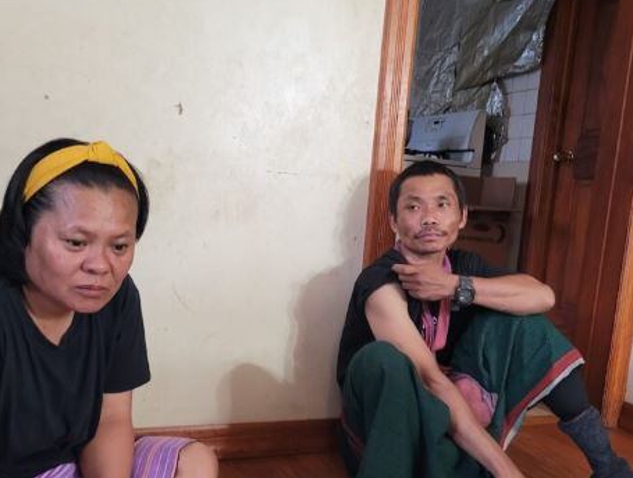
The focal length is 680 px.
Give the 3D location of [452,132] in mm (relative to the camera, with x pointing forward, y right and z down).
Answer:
(3373, 669, -519)

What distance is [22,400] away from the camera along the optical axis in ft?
3.01

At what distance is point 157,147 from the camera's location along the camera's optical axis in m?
1.54

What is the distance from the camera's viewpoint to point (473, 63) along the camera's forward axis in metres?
3.48

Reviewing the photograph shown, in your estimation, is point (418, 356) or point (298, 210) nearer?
point (418, 356)

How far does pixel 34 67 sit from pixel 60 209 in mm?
689

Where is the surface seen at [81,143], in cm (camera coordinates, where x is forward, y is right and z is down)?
(92, -31, -13)

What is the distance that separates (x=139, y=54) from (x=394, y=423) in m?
0.95

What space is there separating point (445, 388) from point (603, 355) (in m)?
1.04

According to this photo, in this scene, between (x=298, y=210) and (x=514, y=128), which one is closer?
(x=298, y=210)

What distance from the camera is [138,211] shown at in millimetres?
973

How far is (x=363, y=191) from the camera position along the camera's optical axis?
1755 millimetres

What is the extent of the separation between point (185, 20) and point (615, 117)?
4.68 ft

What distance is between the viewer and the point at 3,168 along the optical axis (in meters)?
1.42

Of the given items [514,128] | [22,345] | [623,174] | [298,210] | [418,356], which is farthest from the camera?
[514,128]

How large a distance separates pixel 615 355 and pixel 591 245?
37cm

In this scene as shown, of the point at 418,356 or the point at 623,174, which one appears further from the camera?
the point at 623,174

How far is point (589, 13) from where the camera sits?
107 inches

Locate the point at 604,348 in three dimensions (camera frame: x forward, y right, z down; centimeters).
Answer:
(216, 92, 35)

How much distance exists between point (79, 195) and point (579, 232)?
2.07 m

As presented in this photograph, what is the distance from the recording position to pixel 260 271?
5.51ft

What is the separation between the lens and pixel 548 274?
8.62 ft

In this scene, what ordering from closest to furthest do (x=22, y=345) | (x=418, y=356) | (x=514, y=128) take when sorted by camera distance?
1. (x=22, y=345)
2. (x=418, y=356)
3. (x=514, y=128)
